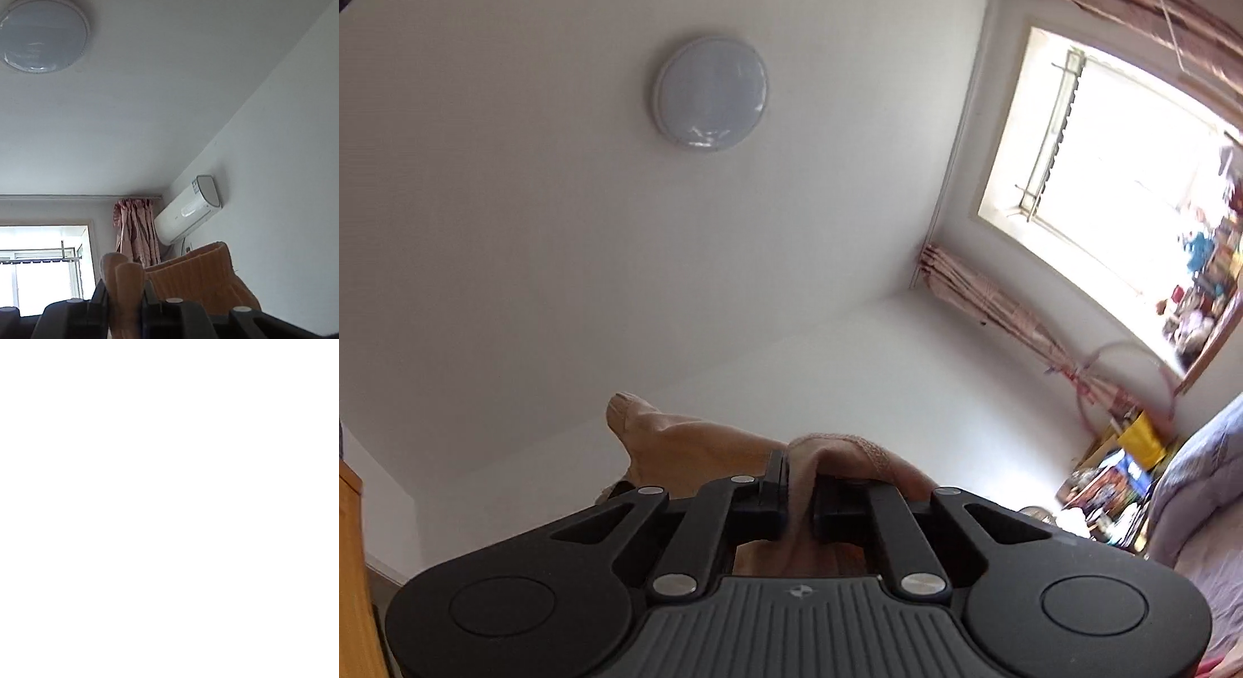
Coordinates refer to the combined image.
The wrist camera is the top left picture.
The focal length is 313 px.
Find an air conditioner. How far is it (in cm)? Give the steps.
Pixel: (189, 210)
Endpoints: (177, 196), (199, 224)
Apparent span = √((199 - 177)² + (224 - 196)²) = 36 px
Real span ≈ 29.8 cm
Depth = focal length · real span / apparent span = 313 · 29.8 / 36 = 259.1 cm
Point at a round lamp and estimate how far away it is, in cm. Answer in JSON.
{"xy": [41, 34], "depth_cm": 131.2}
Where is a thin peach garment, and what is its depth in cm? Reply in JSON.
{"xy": [126, 282], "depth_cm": 11.7}
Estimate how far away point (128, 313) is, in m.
0.11
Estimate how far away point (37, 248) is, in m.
3.29
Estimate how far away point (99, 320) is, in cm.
10.5
